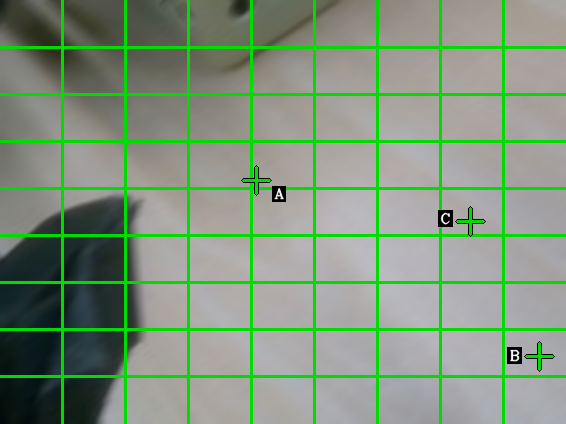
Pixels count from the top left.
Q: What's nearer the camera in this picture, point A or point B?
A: point B
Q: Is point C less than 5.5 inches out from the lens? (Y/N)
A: N
